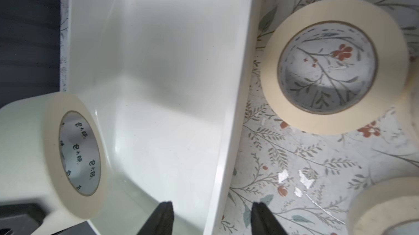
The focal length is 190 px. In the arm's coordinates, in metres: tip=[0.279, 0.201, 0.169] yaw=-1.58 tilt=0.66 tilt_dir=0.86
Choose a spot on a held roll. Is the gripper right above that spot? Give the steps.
Held roll: at (28, 150)
Going straight down, the gripper lands at: (280, 143)
Offset right in the image ≈ -0.133 m
Offset up in the image ≈ 0.019 m (as if seen from straight overhead; perspective puts the point's pixel below the landing spot)
Image right, in the arm's axes = (cos(yaw), sin(yaw)) = (cos(-1.58), sin(-1.58)) = (-0.009, -1.000)
Image up, in the arm's axes = (-sin(yaw), cos(yaw)) = (1.000, -0.009)
Move = offset right × image right + offset up × image up = -0.133 × (-0.009, -1.000) + 0.019 × (1.000, -0.009) = (0.020, 0.133) m
Goal = tip + move = (0.279, 0.201) + (0.020, 0.133) = (0.299, 0.334) m
Length of the move = √(0.020² + 0.133²) = 0.134 m
Lined up (within 0.02 m)? 0.134 ≥ 0.02, so no
